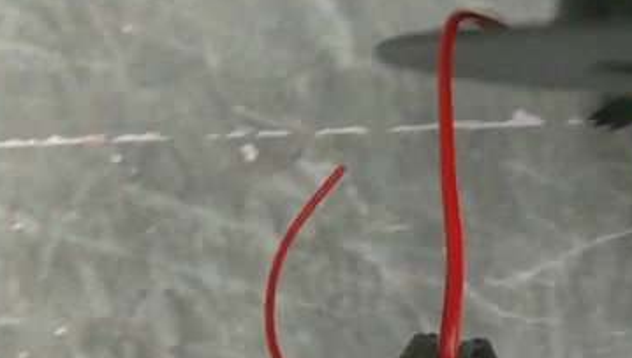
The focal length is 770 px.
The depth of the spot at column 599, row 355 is 464 mm.
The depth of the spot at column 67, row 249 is 372 mm.
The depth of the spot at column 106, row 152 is 378 mm.
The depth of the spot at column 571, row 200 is 458 mm.
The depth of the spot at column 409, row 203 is 424 mm.
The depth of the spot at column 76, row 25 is 376 mm.
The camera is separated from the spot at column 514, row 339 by 444 mm.
